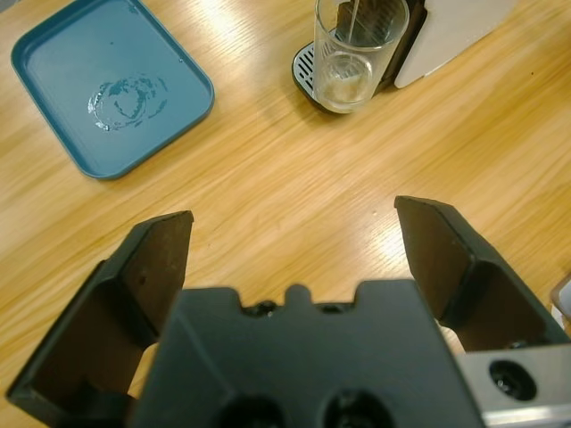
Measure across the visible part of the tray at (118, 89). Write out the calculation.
Physical size: about 17.1 cm
Opposite edges: (49, 122), (170, 36)
Size in pixels = sqrt((170 - 49)^2 + (122 - 36)^2) = 148 px
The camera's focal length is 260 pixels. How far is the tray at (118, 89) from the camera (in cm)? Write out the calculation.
Distance = focal length * physical size / size in pixels = 260 * 17.1 / 148 = 30.0 cm
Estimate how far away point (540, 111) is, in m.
0.308
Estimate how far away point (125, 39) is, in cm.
31.6
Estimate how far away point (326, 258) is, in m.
0.276
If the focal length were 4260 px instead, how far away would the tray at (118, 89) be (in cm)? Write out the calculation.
Distance = focal length * physical size / size in pixels = 4260 * 17.1 / 148 = 492.2 cm
